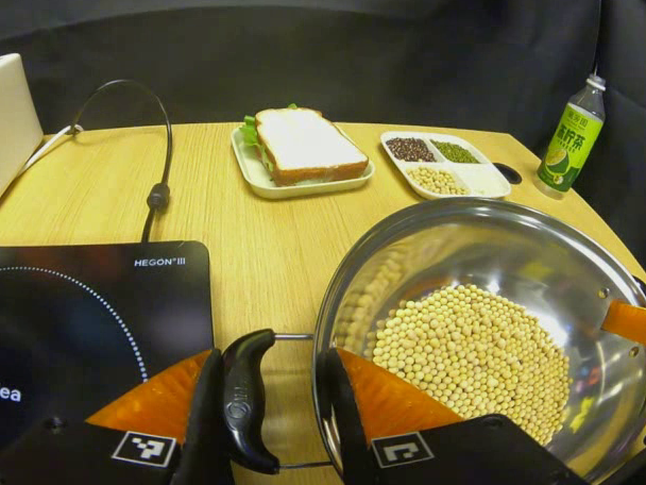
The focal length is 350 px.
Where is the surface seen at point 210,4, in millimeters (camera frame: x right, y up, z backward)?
(-148, 377, -347)

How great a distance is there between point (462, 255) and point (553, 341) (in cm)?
12.2

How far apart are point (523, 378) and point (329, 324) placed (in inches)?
6.67

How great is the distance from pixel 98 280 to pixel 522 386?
11.58 inches

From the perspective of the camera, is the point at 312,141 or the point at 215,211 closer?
the point at 215,211

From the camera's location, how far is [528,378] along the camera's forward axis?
0.662 feet

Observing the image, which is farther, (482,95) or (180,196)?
(482,95)

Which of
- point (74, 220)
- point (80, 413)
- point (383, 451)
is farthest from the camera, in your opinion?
point (74, 220)

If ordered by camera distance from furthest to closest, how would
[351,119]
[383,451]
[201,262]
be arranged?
1. [351,119]
2. [201,262]
3. [383,451]

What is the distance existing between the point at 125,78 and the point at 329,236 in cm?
40.4

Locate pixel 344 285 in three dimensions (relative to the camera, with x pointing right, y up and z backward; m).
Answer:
(0.012, -0.026, -0.176)

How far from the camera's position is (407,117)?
1.904 ft

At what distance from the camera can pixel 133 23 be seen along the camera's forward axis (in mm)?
325

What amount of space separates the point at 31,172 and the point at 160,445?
0.403 meters

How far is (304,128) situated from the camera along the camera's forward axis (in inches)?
13.63

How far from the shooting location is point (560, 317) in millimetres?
235

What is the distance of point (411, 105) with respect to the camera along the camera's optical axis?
1.857 ft

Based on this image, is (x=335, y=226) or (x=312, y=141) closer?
(x=335, y=226)

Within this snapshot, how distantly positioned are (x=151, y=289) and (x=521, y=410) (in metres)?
0.257

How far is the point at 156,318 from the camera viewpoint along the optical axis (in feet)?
0.526

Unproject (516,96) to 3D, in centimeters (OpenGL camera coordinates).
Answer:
(42.0, 33.0, -56.8)

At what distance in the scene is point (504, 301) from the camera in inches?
10.04

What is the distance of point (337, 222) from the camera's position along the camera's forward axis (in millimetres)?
294
